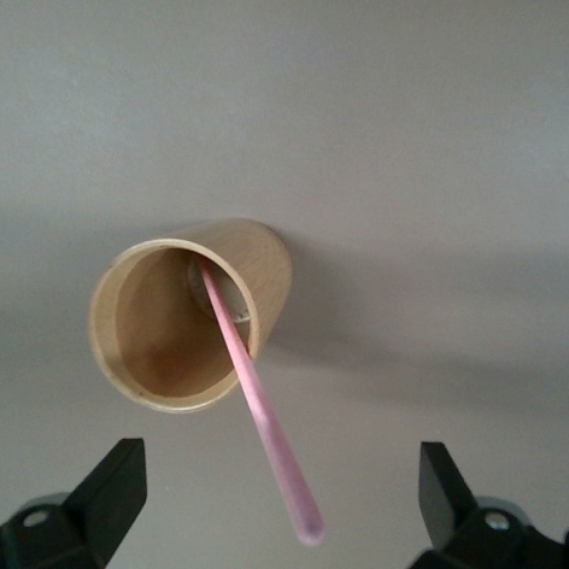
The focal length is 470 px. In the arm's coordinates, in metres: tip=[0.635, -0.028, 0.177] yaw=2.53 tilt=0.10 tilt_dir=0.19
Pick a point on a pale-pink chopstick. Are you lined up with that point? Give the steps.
Pale-pink chopstick: pixel (297, 496)
Where the gripper would land: (287, 451)
Offset right in the image ≈ 0.006 m
Offset up in the image ≈ -0.005 m
Image right, in the arm's axes = (cos(yaw), sin(yaw)) = (cos(2.53), sin(2.53)) = (-0.819, 0.574)
Image up, in the arm's axes = (-sin(yaw), cos(yaw)) = (-0.574, -0.819)
Move = offset right * image right + offset up * image up = 0.006 * (-0.819, 0.574) + (-0.005) * (-0.574, -0.819) = (-0.002, 0.008) m
New position = tip + move = (0.635, -0.028) + (-0.002, 0.008) = (0.633, -0.020) m
Length of the move = sqrt((-0.002)^2 + 0.008^2) = 0.008 m
Lined up (within 0.02 m)? 0.008 < 0.02, so yes
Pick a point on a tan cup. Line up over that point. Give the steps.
Tan cup: pixel (154, 334)
Where the gripper would land: (287, 451)
Offset right in the image ≈ -0.088 m
Offset up in the image ≈ 0.011 m
Image right, in the arm's axes = (cos(yaw), sin(yaw)) = (cos(2.53), sin(2.53)) = (-0.819, 0.574)
Image up, in the arm's axes = (-sin(yaw), cos(yaw)) = (-0.574, -0.819)
Move = offset right * image right + offset up * image up = -0.088 * (-0.819, 0.574) + 0.011 * (-0.574, -0.819) = (0.066, -0.060) m
New position = tip + move = (0.635, -0.028) + (0.066, -0.060) = (0.701, -0.088) m
Length of the move = sqrt(0.066^2 + (-0.060)^2) = 0.089 m
Lined up before the move (within 0.02 m)? 0.089 >= 0.02, so no
